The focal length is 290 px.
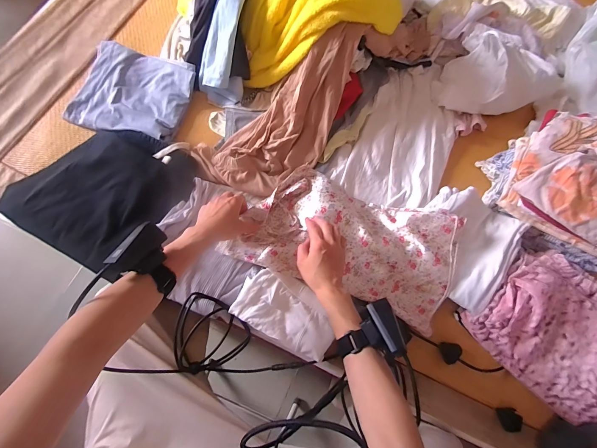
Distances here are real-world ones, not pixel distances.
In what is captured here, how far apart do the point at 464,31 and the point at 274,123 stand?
49.5cm

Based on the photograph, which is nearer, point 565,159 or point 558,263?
point 565,159

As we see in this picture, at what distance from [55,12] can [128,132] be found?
1.295ft

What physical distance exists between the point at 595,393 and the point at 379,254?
40.4cm

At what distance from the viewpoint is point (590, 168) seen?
0.475 m

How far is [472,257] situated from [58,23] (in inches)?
41.25

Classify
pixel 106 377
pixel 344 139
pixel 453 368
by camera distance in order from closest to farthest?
pixel 106 377 → pixel 453 368 → pixel 344 139

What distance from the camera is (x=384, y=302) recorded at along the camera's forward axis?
1.266 ft

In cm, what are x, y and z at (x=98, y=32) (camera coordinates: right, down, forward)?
(-46.8, -44.9, 68.6)

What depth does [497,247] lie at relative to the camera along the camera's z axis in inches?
21.60

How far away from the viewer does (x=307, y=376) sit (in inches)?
37.15

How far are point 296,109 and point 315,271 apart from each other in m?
0.345

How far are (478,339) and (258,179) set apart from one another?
0.512m

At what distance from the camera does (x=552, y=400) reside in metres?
0.491

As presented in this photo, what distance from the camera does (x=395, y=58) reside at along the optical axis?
2.153 feet

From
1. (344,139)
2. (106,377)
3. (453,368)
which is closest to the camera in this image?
(106,377)

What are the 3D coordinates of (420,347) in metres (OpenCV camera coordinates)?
(0.241, 0.243, 0.559)

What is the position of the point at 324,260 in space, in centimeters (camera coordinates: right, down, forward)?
(4.1, 5.6, 44.4)

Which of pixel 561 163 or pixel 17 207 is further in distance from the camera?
pixel 17 207

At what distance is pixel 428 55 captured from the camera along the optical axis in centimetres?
69.3

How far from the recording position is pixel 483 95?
2.115ft

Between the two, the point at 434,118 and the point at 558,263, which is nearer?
the point at 558,263

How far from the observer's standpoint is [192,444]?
0.438m
